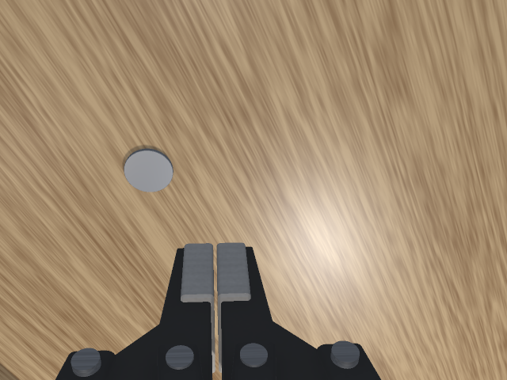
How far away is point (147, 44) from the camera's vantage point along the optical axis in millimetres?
193

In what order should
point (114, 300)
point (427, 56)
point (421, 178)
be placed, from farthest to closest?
1. point (114, 300)
2. point (421, 178)
3. point (427, 56)

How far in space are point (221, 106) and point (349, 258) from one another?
0.109 metres

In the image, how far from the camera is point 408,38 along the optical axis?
0.199 m

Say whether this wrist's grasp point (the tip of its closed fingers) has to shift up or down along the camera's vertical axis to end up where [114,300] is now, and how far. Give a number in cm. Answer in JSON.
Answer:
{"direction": "down", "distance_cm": 3.9}

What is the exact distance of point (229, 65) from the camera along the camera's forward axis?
200 mm

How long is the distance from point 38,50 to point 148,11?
47mm

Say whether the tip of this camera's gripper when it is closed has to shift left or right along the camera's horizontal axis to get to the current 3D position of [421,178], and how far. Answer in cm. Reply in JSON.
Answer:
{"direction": "right", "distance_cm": 8.8}

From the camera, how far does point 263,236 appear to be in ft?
0.818

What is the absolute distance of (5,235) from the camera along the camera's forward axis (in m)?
0.238

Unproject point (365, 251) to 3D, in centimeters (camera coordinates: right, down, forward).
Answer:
(5.8, 3.2, 25.9)

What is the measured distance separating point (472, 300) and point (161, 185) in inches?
7.40

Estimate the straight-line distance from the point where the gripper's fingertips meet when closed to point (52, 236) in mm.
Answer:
155

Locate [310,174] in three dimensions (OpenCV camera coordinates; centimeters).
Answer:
(2.6, -0.8, 23.1)

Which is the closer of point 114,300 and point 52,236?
point 52,236

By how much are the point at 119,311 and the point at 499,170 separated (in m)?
0.208

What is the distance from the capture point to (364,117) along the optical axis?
21.7 centimetres

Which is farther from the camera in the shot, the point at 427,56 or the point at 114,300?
the point at 114,300

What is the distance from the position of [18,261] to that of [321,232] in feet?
0.510

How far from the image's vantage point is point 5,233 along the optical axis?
23.8 centimetres

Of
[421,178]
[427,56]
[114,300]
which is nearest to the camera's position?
[427,56]

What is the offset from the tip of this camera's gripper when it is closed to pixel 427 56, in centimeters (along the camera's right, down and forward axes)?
(8.0, -7.6, 8.9)

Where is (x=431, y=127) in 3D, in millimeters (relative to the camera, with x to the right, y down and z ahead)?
(79, -28, 222)

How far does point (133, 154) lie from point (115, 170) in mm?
14

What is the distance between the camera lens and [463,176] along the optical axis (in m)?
0.237

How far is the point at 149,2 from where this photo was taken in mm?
184

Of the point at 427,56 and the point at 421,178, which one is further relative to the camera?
the point at 421,178
